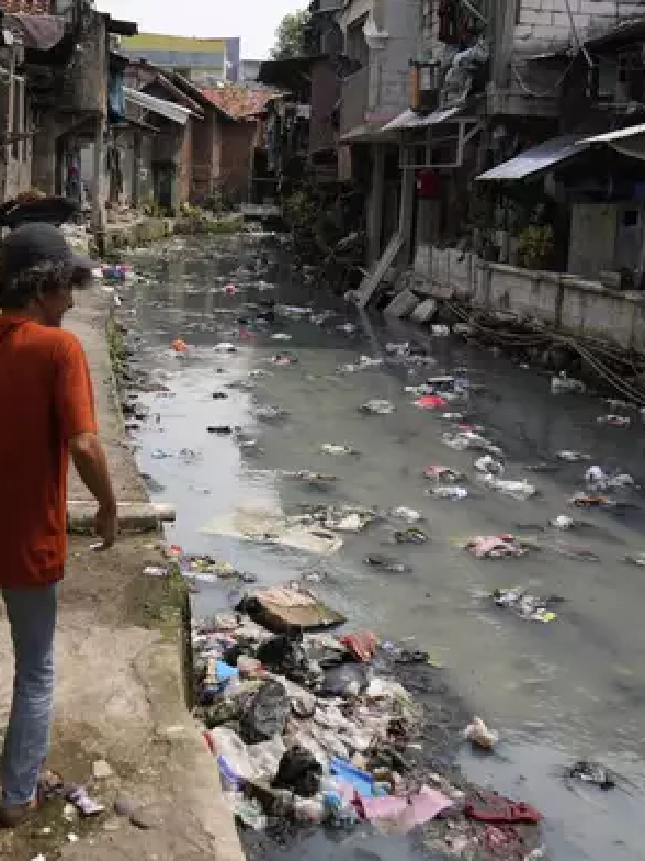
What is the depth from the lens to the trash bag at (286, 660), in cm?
556.2
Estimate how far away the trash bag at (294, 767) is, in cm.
437.9
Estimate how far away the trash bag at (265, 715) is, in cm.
473.0
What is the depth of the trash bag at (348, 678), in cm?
546.1
